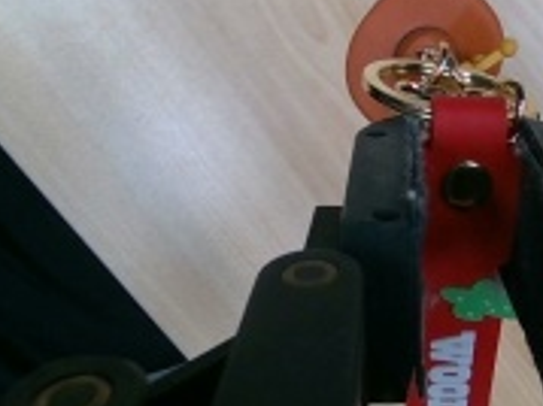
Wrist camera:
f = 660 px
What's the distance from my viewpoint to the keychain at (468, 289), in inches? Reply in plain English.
The distance from the camera to the keychain at (468, 289) is 4.3 in.
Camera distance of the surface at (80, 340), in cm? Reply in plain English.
The camera is separated from the surface at (80, 340) by 38.1 cm.
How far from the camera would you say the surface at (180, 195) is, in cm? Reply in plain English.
From the lens, the surface at (180, 195) is about 30.6 cm away.
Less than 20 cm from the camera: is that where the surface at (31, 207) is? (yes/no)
no
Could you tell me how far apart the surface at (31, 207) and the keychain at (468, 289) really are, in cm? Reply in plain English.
A straight line from the surface at (31, 207) to the keychain at (468, 289) would be 28.4 cm long.
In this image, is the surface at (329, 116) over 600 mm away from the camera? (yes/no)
no
